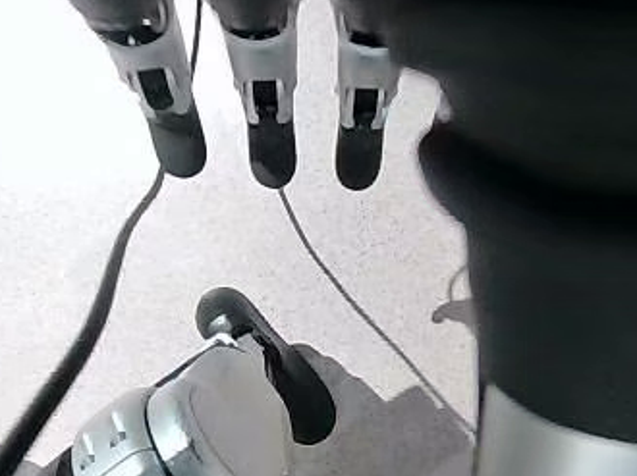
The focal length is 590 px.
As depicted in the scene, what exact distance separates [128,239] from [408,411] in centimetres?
34.9

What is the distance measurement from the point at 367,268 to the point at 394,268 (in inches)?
1.12

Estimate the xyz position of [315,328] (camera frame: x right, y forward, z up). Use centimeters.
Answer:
(-0.5, 62.7, -9.6)

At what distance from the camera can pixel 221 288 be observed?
24.63 inches

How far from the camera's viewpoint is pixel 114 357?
2.029ft

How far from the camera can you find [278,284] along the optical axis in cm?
62.8

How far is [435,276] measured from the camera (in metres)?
0.629

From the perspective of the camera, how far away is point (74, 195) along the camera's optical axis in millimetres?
618

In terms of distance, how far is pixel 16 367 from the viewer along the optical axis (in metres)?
0.610

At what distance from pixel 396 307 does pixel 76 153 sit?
36.4 centimetres

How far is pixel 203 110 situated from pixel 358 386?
0.327 m

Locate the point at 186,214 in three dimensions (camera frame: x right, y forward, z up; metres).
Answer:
(-0.140, 0.627, 0.024)

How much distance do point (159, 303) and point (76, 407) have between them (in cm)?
14.6

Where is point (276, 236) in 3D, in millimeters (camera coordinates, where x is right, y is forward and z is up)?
(-45, 630, 2)

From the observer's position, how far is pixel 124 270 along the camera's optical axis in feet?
2.040

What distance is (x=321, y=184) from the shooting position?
2.075 ft

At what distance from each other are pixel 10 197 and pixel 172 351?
225 mm

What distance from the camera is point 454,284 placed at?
2.066ft
